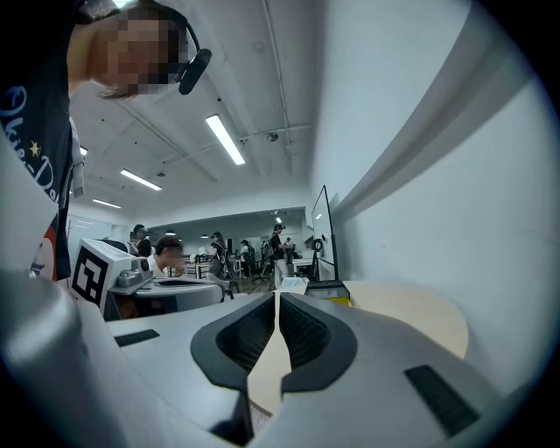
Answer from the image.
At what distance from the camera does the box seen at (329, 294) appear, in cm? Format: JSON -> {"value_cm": 57}
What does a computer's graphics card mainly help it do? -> Render images and video
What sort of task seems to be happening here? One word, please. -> Demonstration
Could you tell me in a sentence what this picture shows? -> A wide-angle view from a gripper looks across a pale table in a bright white room, with a person close by on the left and more people in the background.
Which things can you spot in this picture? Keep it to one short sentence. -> I can see a black-tipped gripper, a round-edged table, several people, a whiteboard, ceiling lights and a black-and-white square marker.
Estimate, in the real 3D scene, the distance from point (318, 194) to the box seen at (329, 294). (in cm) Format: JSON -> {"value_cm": 219}
